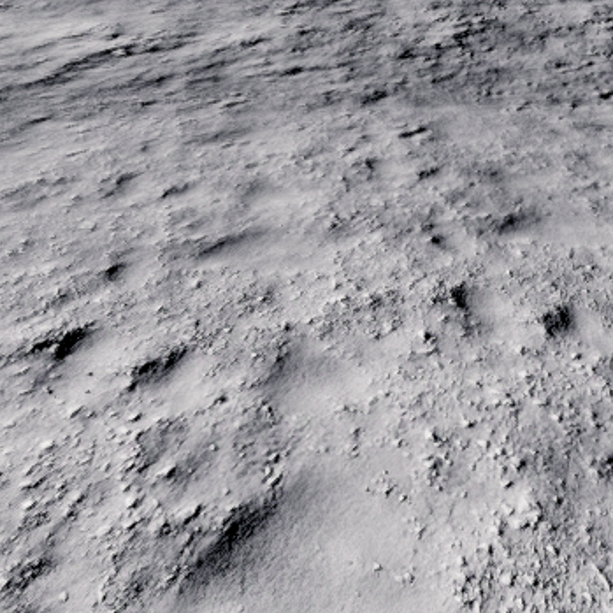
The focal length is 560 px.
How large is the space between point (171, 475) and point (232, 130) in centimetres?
815

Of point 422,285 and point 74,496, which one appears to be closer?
point 74,496

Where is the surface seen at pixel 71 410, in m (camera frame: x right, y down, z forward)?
(-1.98, 0.85, 5.04)

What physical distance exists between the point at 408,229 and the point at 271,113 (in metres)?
5.72

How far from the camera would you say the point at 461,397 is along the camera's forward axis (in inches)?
195

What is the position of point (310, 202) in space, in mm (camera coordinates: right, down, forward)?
(75, -1586, 8369)

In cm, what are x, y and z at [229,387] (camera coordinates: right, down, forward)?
(-67, 70, 519)

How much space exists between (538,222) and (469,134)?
379 centimetres

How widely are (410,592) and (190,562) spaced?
55.3 inches

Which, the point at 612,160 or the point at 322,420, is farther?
the point at 612,160

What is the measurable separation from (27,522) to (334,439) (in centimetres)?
222

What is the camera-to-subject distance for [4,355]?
5.67m

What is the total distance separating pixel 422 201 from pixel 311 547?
5.81 metres

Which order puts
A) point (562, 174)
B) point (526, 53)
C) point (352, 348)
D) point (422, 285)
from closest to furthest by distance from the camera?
point (352, 348)
point (422, 285)
point (562, 174)
point (526, 53)

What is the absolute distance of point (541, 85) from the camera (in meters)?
14.0

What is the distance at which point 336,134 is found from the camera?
35.5 feet

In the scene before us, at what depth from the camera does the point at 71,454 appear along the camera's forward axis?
183 inches

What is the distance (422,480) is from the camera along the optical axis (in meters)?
4.27

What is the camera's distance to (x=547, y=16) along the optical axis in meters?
19.4

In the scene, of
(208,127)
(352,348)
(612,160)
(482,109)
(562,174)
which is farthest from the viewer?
(482,109)

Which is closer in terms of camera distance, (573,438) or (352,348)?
(573,438)

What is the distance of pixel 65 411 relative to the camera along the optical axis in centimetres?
502

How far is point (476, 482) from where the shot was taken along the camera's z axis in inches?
167
